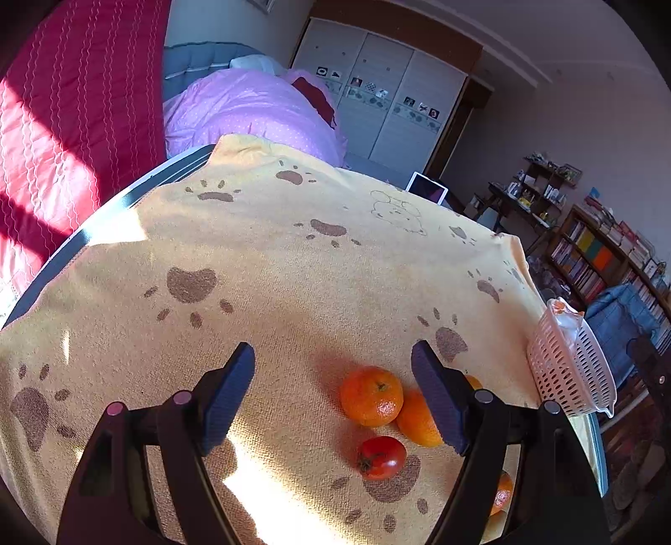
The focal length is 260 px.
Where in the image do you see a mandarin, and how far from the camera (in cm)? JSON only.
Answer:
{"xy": [370, 397], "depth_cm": 13.6}

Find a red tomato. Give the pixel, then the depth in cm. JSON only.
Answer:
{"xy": [381, 457], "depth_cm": 11.5}

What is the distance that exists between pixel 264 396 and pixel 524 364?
30.2 centimetres

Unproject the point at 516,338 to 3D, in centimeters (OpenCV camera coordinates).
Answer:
(24.3, 8.2, 27.2)

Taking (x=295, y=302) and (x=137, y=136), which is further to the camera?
(x=137, y=136)

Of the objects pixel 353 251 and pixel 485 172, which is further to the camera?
pixel 485 172

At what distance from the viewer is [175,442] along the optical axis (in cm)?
5.0

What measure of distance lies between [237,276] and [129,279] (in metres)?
0.094

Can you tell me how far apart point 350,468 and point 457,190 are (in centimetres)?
489.9

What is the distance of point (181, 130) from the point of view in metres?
0.873

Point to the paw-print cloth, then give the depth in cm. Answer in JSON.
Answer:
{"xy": [272, 260], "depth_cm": 22.6}

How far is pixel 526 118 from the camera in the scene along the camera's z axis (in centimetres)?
247.6

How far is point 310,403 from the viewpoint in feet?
0.493

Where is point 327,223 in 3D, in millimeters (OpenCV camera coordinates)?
(-6, -63, 302)

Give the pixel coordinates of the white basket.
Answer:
(566,369)

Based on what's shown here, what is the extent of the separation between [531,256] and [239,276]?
251.7 cm

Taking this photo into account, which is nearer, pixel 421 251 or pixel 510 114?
pixel 421 251

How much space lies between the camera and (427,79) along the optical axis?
2629mm

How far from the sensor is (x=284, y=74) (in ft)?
5.183

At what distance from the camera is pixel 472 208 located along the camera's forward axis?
3.135m

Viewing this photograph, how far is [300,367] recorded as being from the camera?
0.167 m
